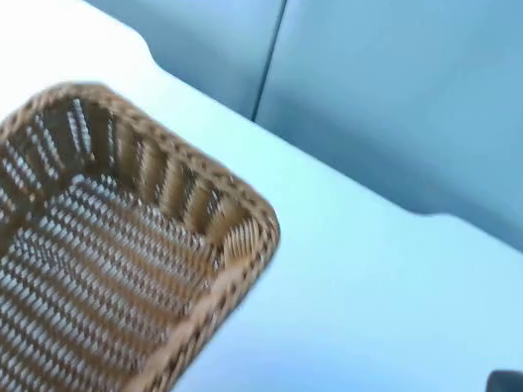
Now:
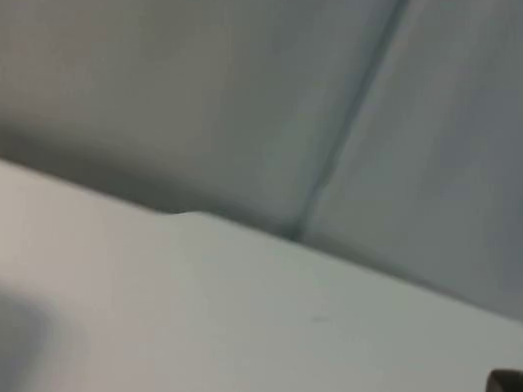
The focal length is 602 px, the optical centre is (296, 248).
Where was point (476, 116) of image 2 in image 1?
out of view
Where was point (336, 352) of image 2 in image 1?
out of view
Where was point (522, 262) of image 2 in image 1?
out of view
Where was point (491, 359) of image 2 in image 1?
out of view
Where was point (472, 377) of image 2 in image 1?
out of view
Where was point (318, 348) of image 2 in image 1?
out of view
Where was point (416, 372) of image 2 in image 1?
out of view
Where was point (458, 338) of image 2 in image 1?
out of view
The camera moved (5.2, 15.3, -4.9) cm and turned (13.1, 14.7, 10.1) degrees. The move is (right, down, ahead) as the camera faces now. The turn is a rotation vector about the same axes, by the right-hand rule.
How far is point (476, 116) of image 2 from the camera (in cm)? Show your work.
In image 1: out of view, so can't triangulate
Estimated depth ≈ 63.1 cm
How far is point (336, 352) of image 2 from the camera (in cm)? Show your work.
In image 1: out of view, so can't triangulate
Estimated depth ≈ 64.3 cm
